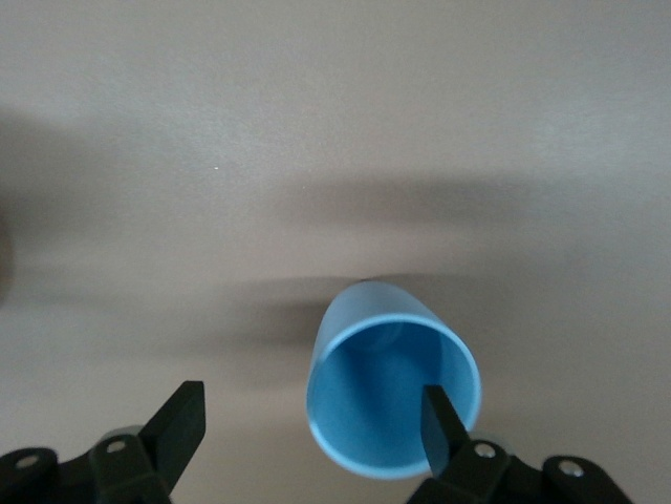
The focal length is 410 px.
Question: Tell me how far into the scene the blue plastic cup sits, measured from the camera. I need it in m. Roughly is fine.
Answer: roughly 0.28 metres

